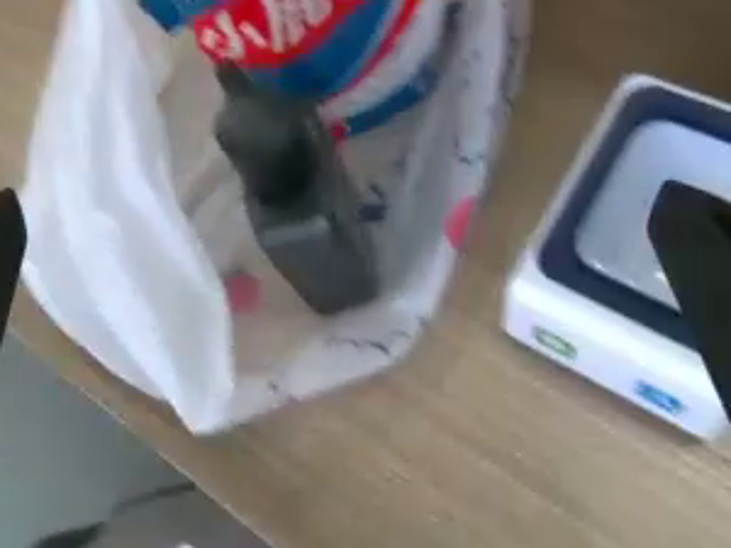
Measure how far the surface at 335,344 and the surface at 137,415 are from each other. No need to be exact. About 10 centimetres.
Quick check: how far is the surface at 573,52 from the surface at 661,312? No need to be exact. About 17 centimetres.
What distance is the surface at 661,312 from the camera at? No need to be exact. About 31 centimetres.
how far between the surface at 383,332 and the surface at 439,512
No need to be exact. About 8 centimetres.
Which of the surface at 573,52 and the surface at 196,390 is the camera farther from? The surface at 573,52.
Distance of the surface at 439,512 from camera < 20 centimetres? No.
